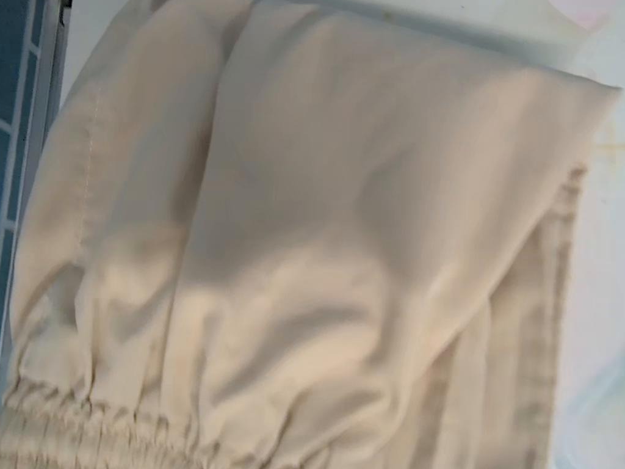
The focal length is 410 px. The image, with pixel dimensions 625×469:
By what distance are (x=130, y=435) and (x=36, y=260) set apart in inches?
3.39

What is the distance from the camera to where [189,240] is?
189 mm

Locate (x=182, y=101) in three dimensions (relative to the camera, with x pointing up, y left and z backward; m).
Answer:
(0.059, 0.063, -0.207)

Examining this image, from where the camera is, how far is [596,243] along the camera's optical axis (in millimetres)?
226

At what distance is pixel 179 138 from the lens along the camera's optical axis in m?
0.199

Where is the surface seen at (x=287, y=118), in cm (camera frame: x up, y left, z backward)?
(5.0, 1.2, -19.8)

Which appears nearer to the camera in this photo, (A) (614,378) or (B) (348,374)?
(B) (348,374)

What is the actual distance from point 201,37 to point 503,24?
0.584 ft

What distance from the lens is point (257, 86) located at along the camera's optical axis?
0.205m

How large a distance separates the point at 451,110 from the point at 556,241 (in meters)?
0.098

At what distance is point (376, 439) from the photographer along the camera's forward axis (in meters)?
0.189

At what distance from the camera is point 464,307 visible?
0.191 m

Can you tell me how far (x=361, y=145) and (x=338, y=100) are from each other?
2.6 cm

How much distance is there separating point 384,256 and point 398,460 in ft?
0.347

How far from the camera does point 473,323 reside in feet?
0.699

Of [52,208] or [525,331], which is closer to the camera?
[52,208]

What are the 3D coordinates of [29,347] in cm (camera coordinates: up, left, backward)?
(-4.7, 12.6, -18.6)

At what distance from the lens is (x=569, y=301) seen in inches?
8.72

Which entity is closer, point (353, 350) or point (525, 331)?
point (353, 350)

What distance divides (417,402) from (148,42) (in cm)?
22.0

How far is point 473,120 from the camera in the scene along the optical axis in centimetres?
19.3
